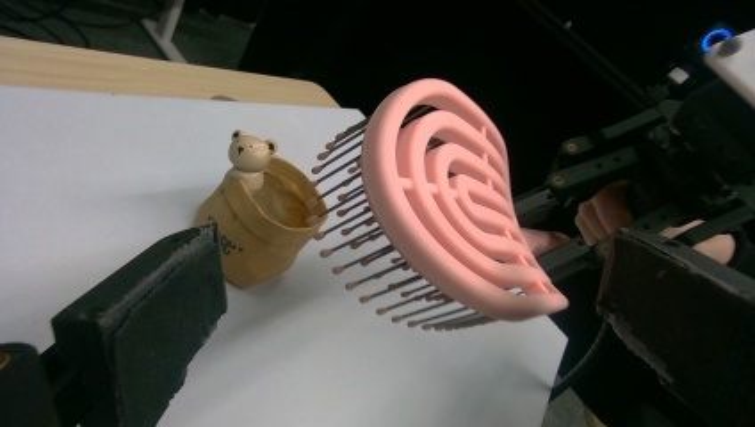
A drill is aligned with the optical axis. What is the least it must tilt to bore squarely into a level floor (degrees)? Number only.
59
